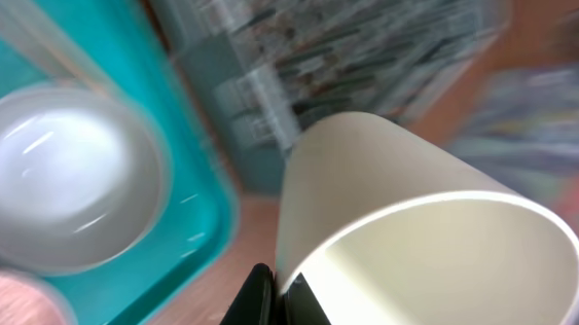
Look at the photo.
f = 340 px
Question: Can you tell me whether the spot at [75, 210] or the spot at [184, 223] is closer to the camera? Use a full sentence.
Answer: In this photo, of the spot at [75, 210] and the spot at [184, 223], the one closer to the camera is the spot at [75, 210].

Question: Compute the norm of the vector from the spot at [139, 94] to the spot at [435, 143]. Use a full sentence.
Answer: Taking depth into account, the spot at [139, 94] and the spot at [435, 143] are 52.5 centimeters apart.

Question: Using depth, how far is the spot at [75, 210] from the spot at [184, 223]? Use a full sentence.
Answer: As the crow flies, the spot at [75, 210] to the spot at [184, 223] is 9.1 centimeters.

Question: Is the spot at [435, 143] farther from the camera than the spot at [139, 142], or is it the other way around? Use a full sentence.
Answer: Between the spot at [435, 143] and the spot at [139, 142], the one lying at greater depth is the spot at [435, 143].

Question: Say the depth of the spot at [85, 155]. Tell me briefly.
Answer: The spot at [85, 155] sits 24.2 centimeters from the camera.

Question: Compute the depth of the spot at [139, 94] in camera coordinates. Use a full sentence.
Answer: In this image, the depth of the spot at [139, 94] is roughly 27.0 centimeters.

